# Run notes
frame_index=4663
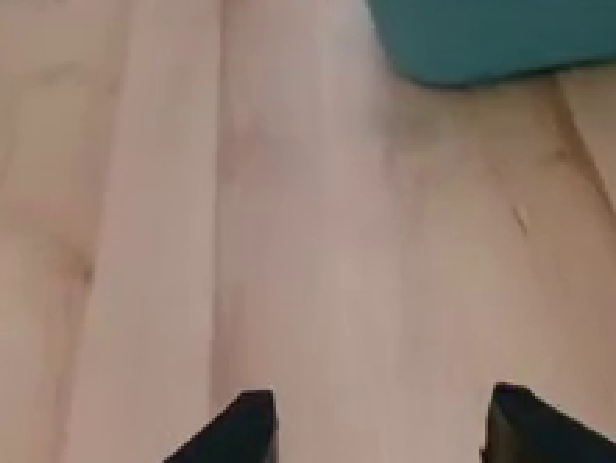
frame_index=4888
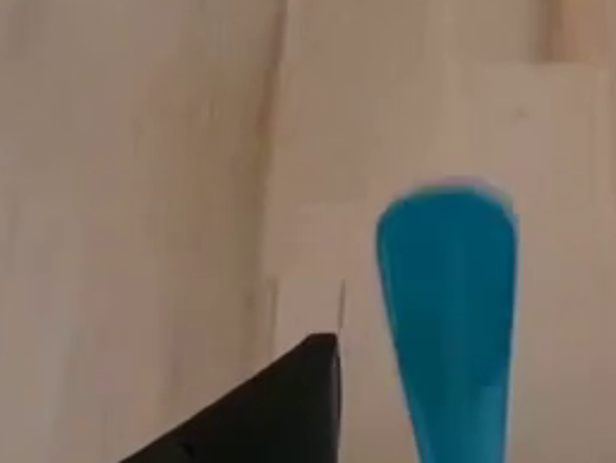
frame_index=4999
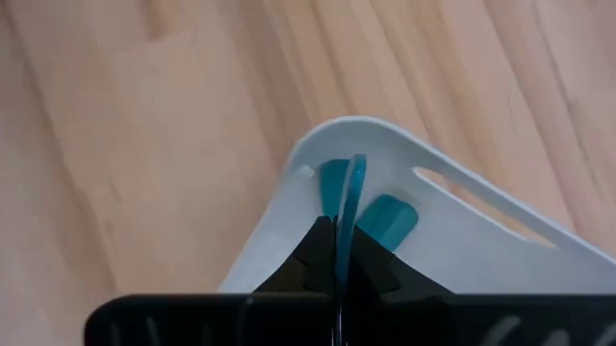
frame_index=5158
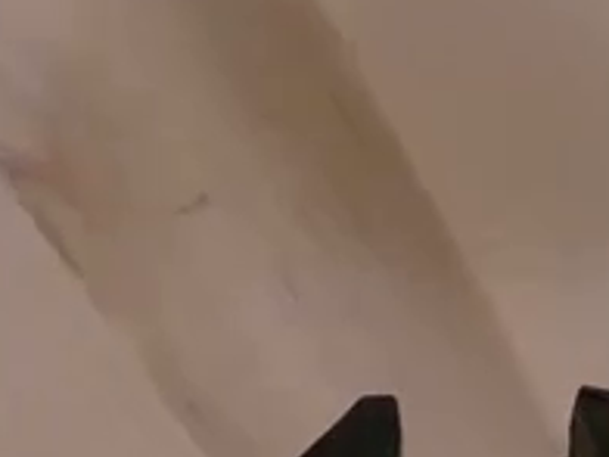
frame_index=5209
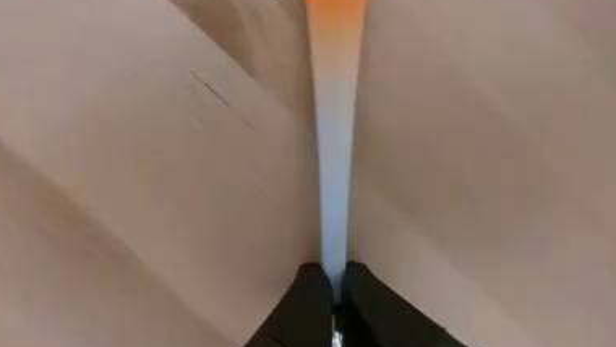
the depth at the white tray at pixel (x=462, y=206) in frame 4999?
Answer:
18 cm
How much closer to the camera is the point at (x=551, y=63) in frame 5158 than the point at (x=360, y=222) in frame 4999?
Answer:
4 cm
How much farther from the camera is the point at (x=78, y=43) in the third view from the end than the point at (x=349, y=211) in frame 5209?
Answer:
8 cm
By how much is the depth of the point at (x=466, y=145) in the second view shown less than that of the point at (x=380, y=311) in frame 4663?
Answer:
9 cm
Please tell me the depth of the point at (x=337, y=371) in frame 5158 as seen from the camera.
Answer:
14 cm
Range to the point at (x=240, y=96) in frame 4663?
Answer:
39 cm
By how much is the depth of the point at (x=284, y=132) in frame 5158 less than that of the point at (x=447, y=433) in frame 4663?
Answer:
12 cm
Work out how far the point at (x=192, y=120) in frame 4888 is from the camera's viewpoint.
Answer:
21 cm
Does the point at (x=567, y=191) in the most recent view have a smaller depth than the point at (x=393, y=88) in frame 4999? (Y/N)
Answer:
Y
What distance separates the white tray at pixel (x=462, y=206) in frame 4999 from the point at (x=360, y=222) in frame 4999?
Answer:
6 cm
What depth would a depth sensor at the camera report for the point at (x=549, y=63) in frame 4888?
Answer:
21 cm
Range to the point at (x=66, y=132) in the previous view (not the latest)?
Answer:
14 cm
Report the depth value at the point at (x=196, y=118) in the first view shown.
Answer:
39 cm
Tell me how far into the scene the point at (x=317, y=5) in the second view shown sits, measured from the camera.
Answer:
22 cm
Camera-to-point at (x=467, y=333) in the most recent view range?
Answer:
11 cm
